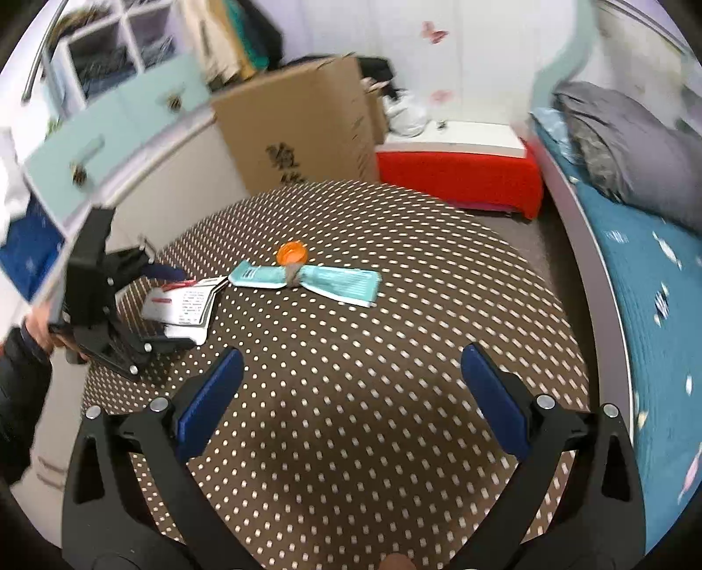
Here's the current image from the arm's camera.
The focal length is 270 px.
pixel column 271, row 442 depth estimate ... 16 cm.
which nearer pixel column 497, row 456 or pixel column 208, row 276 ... Pixel column 497, row 456.
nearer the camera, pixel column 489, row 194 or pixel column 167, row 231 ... Pixel column 167, row 231.
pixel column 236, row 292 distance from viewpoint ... 26 cm.
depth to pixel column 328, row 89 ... 61 cm.
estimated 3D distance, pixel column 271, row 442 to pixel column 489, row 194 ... 122 cm.
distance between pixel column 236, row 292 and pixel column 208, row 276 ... 6 cm.
